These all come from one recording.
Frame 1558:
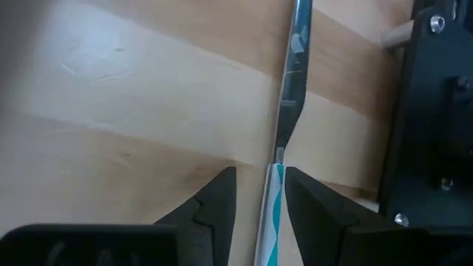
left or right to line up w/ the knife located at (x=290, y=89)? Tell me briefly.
From what I can see, right.

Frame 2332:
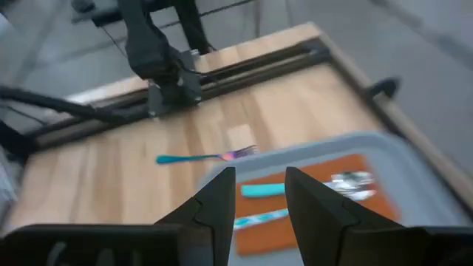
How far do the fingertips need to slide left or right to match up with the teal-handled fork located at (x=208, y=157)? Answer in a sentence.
I'd say 6.7 centimetres to the left.

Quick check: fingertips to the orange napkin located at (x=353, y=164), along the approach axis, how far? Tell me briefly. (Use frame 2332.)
Roughly 25.0 centimetres.

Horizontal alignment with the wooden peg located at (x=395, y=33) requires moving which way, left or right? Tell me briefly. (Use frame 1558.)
Right, no doubt.

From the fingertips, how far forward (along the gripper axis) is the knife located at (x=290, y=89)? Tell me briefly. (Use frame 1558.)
1.7 centimetres along the approach axis.

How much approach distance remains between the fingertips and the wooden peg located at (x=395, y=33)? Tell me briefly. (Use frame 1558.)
5.2 centimetres from the fingertips.

